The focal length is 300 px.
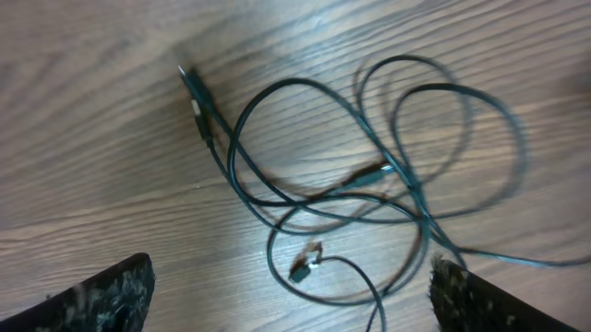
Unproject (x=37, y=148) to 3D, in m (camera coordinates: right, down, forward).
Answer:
(-0.204, -0.014, 0.233)

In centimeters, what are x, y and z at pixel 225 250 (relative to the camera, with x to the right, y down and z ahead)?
(-6.6, 7.9, 28.1)

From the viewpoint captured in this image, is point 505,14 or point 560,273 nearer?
point 505,14

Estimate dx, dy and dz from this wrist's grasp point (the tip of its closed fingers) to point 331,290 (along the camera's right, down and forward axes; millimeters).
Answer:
(38, 94, 214)

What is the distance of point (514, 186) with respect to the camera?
28.9 cm

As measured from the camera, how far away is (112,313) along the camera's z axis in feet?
0.250

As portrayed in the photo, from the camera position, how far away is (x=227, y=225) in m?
0.272

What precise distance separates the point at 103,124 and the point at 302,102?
0.513 ft

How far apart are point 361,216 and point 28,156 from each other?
0.928 feet

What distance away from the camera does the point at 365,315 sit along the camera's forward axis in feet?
1.072

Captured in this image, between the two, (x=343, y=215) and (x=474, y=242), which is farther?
(x=474, y=242)

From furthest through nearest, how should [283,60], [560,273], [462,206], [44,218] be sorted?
[560,273], [462,206], [44,218], [283,60]

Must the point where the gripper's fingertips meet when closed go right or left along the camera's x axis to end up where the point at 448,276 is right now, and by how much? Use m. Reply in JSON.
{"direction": "right", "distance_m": 0.045}

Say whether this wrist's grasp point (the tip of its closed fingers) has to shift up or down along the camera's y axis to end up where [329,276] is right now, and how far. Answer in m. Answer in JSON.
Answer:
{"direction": "down", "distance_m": 0.077}

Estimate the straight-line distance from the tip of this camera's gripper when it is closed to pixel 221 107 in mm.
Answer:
173

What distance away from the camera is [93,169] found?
243 millimetres

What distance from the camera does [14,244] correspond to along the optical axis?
258 millimetres

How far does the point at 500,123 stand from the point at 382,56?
126 mm

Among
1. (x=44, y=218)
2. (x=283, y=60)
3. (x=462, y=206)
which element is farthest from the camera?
(x=462, y=206)

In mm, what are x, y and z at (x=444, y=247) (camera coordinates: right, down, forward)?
(152, 83, 306)

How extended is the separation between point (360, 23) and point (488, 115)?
14.1cm

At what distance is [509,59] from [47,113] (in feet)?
1.212

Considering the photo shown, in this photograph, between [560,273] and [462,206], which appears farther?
[560,273]

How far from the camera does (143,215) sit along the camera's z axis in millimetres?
261

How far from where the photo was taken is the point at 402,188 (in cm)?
27.7

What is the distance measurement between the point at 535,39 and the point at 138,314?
323mm

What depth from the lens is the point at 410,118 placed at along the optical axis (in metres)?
0.255
